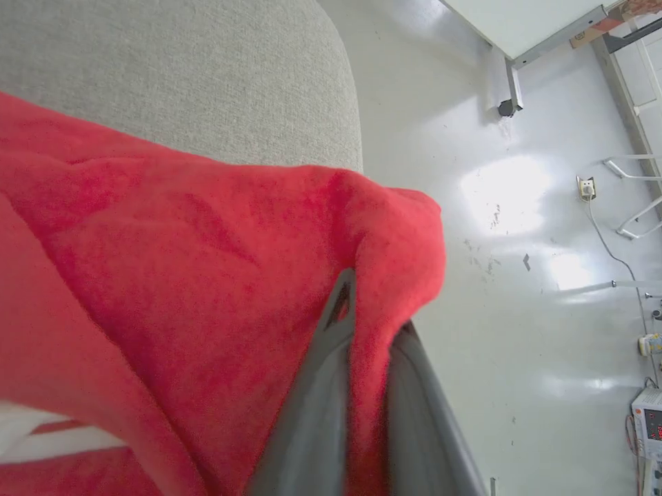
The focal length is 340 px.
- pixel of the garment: x=152, y=275
